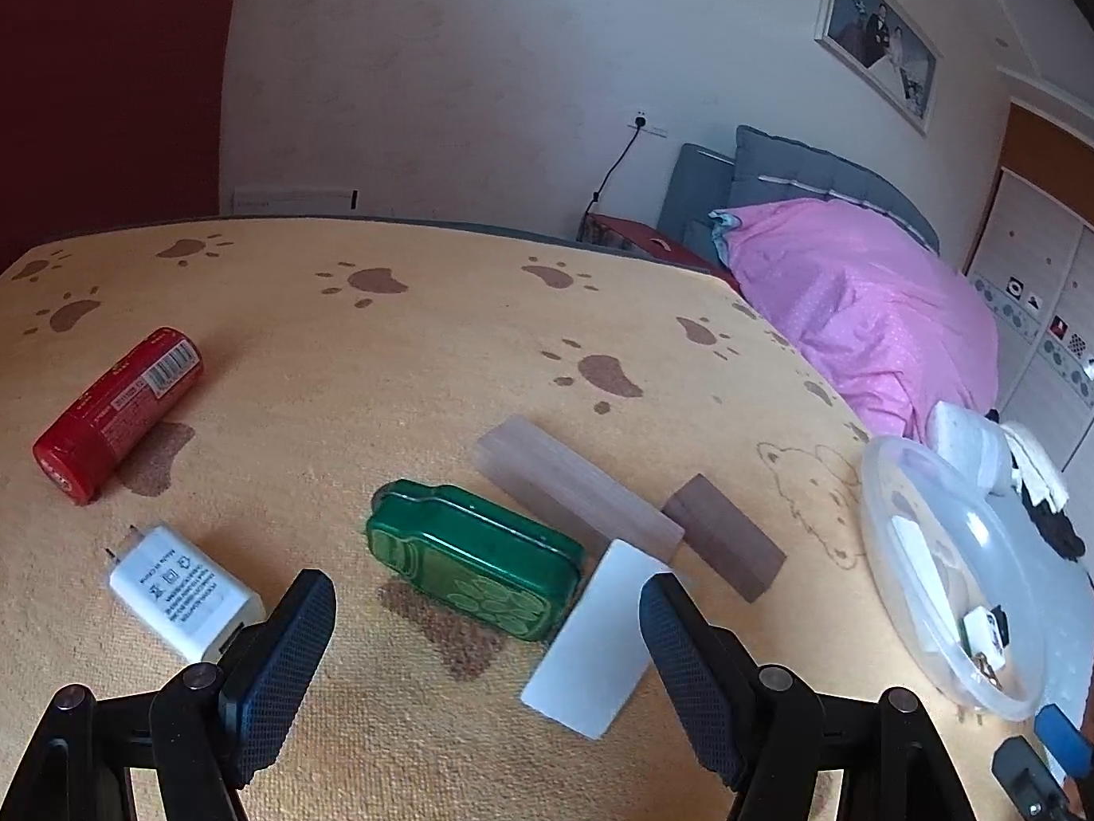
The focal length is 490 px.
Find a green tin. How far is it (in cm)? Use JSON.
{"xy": [476, 559], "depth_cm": 13.2}
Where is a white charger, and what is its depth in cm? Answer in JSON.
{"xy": [182, 599], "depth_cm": 11.8}
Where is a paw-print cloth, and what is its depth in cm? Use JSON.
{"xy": [405, 384], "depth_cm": 24.2}
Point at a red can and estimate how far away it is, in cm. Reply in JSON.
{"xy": [118, 416], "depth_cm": 15.7}
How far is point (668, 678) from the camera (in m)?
0.091
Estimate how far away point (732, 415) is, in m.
0.290
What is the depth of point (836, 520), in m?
0.236
